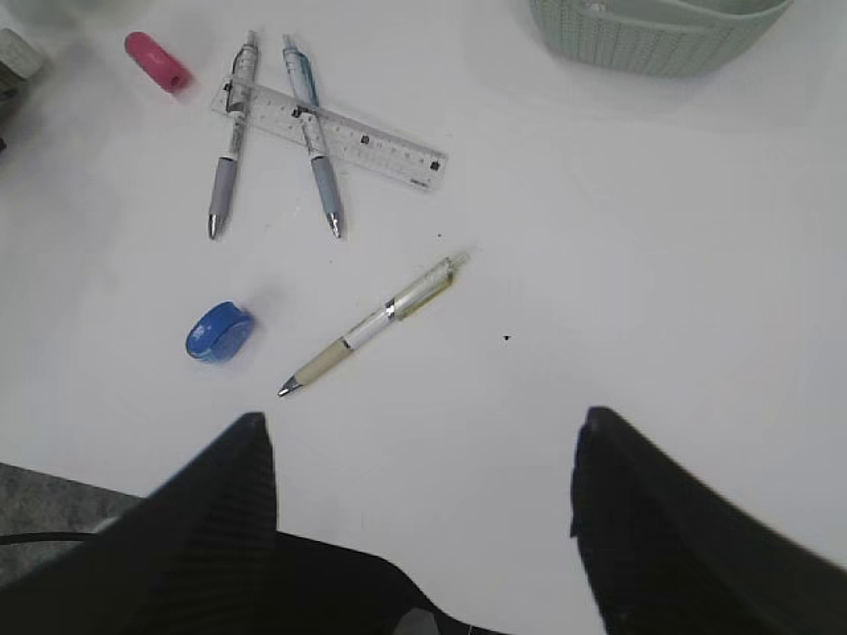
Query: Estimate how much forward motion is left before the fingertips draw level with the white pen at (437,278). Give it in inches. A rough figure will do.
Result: 11 inches
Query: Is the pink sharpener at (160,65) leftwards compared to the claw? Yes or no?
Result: yes
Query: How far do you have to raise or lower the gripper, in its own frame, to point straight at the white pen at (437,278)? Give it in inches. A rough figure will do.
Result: down 4 inches
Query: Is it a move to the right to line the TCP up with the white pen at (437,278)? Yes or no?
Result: yes
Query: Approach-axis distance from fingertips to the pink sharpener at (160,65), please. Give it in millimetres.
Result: 362 millimetres
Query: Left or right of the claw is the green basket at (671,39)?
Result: right
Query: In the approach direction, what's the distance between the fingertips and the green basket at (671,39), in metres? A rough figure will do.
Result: 0.28 metres
